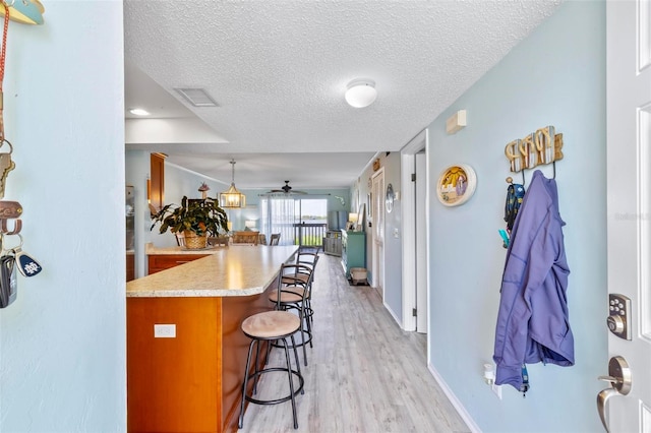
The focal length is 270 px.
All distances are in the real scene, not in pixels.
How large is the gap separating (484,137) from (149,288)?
2110mm

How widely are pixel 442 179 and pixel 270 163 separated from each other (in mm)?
4013

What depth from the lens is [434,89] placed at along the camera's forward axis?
5.77 ft

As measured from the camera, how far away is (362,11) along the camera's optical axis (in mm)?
1092

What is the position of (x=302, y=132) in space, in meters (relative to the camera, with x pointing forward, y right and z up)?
(2.56, -0.21, 0.78)

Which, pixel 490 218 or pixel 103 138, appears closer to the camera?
pixel 103 138

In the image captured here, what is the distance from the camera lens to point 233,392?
5.76ft

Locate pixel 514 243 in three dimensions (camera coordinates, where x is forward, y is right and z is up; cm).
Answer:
(108, 74, -11)

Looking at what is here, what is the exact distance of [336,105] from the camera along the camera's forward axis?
6.45 ft

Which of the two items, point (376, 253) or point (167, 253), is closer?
point (167, 253)

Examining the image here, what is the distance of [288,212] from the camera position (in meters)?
10.2

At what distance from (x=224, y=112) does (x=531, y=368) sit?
241 cm

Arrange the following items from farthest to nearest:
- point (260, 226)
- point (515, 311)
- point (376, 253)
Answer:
point (260, 226) > point (376, 253) > point (515, 311)

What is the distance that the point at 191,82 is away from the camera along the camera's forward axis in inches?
64.3

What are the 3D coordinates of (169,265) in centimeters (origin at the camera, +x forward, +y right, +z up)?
(331, -189, -60)

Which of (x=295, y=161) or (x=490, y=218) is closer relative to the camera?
(x=490, y=218)

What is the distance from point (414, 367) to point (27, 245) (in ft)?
8.81

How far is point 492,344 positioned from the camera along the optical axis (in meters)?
1.54

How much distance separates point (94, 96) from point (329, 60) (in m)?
1.05

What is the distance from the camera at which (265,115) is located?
2141mm

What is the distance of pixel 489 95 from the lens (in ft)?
5.09

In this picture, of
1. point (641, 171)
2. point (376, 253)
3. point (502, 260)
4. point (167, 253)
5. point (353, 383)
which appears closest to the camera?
point (641, 171)

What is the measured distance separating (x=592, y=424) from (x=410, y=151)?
2508 mm
